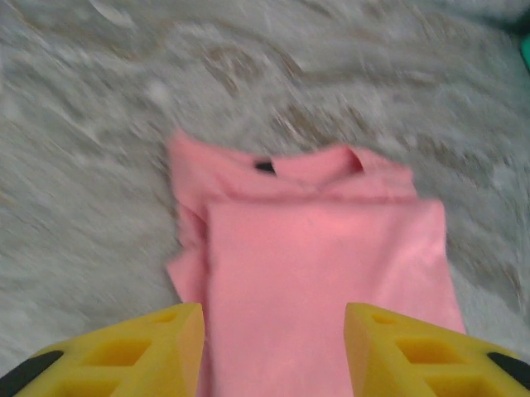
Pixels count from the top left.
<question>Checking: how far is the pink cloth near column 326, row 233 from my camera right now? Report lengths in m.</question>
<answer>0.233 m</answer>
<question>left or right to line up w/ the pink cloth near column 326, row 233?</question>
<answer>right</answer>
